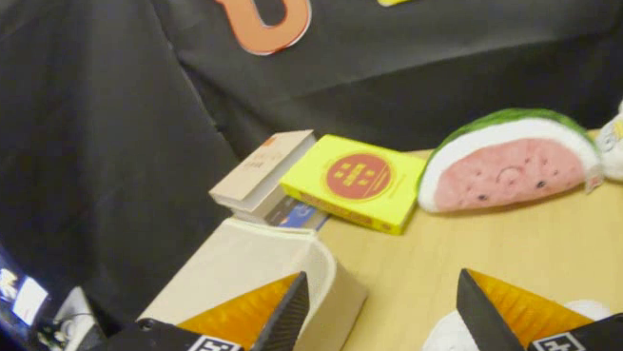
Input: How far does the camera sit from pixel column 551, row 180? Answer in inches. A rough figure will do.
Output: 14 inches
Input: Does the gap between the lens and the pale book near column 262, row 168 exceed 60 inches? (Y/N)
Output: N
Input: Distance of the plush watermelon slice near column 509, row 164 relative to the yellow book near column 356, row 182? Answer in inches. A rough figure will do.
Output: 11 inches
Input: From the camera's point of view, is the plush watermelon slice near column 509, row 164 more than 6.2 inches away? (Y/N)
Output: Y
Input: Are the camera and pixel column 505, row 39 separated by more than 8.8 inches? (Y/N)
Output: Y
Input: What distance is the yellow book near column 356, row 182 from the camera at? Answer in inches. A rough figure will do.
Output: 22 inches
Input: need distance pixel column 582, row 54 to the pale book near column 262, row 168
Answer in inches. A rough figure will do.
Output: 30 inches
